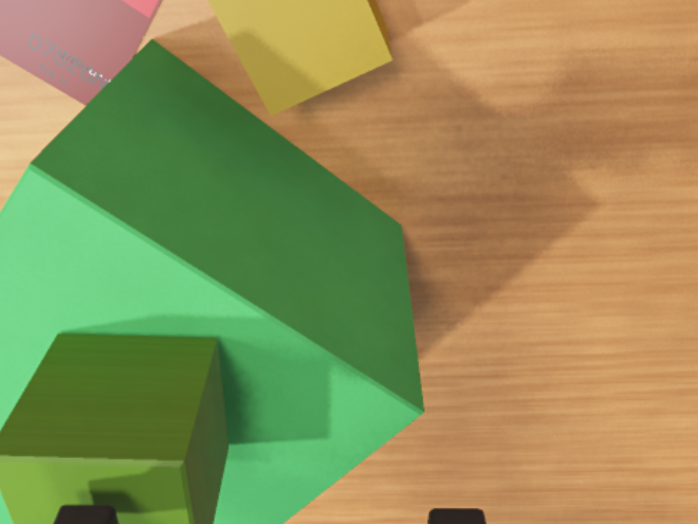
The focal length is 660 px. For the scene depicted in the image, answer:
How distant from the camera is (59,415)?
0.131 metres

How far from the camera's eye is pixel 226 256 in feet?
0.508

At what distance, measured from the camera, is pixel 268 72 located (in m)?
0.179

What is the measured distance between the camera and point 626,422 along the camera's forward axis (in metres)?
0.306

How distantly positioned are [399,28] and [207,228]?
0.098m

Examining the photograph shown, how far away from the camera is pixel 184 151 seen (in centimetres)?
17.5

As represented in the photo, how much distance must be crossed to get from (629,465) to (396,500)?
11.5 centimetres

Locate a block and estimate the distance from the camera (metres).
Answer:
[301,13], 0.171 metres

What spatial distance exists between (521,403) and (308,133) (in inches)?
6.28

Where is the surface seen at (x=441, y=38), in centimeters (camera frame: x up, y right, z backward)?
(7.2, 2.9, -21.1)

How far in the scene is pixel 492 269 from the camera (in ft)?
0.852

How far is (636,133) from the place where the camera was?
0.749 feet

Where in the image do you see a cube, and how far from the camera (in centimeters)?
[120, 446], 12.5 centimeters

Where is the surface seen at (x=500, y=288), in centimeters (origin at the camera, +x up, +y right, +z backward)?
(-1.1, 6.1, -26.5)

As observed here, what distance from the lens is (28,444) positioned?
0.409ft

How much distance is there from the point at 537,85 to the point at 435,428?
0.165 metres

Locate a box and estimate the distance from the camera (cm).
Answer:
(166, 258), 14.2 cm
